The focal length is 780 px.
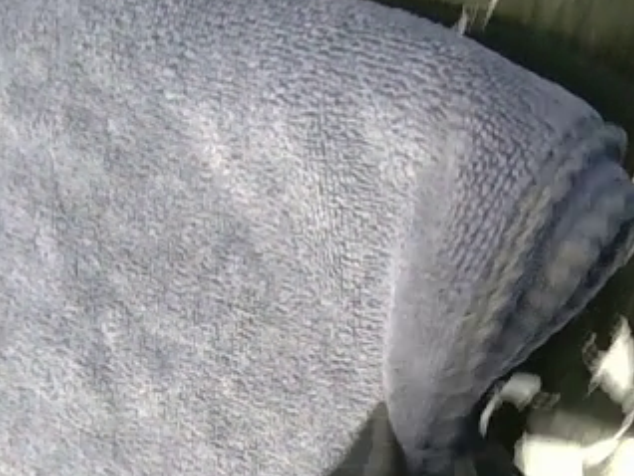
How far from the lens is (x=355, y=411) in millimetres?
158

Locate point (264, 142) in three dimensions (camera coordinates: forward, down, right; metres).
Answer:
(0.149, -0.017, -0.009)

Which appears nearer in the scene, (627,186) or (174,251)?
(627,186)

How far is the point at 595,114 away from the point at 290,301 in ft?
0.232

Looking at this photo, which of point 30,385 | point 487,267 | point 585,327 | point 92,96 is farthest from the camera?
point 30,385

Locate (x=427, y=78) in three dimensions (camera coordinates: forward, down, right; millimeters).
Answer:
(128, -26, 18)

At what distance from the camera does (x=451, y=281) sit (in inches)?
4.70

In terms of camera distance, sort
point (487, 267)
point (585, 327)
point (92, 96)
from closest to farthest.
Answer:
point (487, 267)
point (585, 327)
point (92, 96)

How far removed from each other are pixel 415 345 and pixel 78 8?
9.4 centimetres

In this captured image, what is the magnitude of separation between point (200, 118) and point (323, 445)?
0.071m

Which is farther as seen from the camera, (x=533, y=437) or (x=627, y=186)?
(x=533, y=437)

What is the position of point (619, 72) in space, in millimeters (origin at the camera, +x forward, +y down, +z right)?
(127, -28, 50)

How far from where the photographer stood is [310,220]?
5.91 inches

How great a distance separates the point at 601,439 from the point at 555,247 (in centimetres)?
5.2

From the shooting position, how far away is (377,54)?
5.27 inches

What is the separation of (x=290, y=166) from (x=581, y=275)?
58 millimetres

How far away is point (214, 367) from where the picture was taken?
6.77 inches

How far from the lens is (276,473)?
17.2cm

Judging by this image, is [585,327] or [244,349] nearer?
[585,327]

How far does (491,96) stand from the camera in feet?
0.394

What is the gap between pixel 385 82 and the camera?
5.23 inches

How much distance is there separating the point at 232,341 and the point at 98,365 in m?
0.038

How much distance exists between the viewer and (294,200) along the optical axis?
0.494ft
